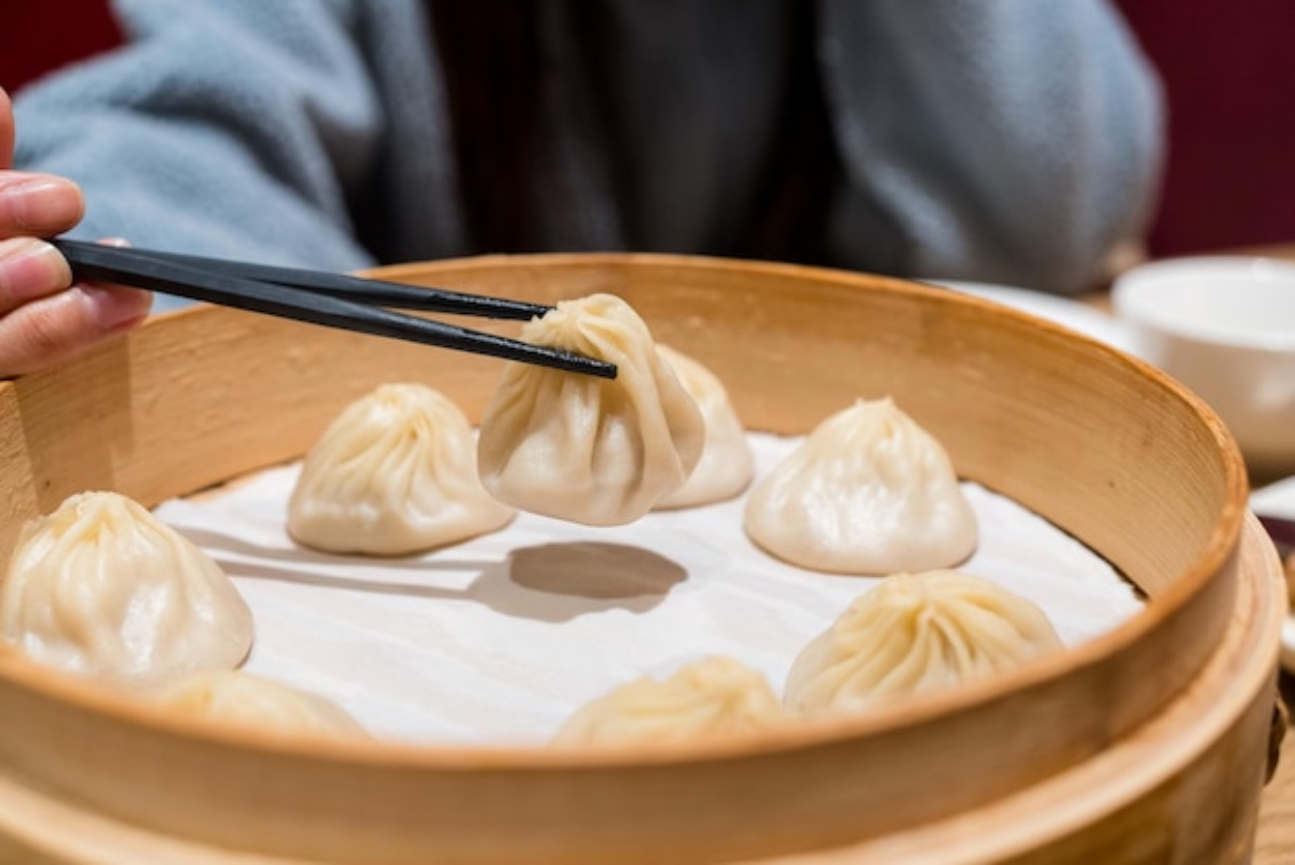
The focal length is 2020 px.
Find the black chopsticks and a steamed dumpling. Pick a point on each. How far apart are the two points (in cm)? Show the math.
Black chopsticks: at (327, 301), depth ≈ 41.4 cm
Steamed dumpling: at (917, 642), depth ≈ 38.6 cm
Difference in the image plane ≈ 13.5 cm
Depth difference = 41.4 - 38.6 = 2.8 cm
Distance = √(difference in the image plane² + depth difference²) = √(13.5² + 2.8²) = 13.8 cm
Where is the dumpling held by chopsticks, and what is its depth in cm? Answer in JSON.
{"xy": [590, 423], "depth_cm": 42.7}
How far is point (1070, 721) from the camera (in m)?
0.333
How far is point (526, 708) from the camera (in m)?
0.397
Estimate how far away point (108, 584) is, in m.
0.407
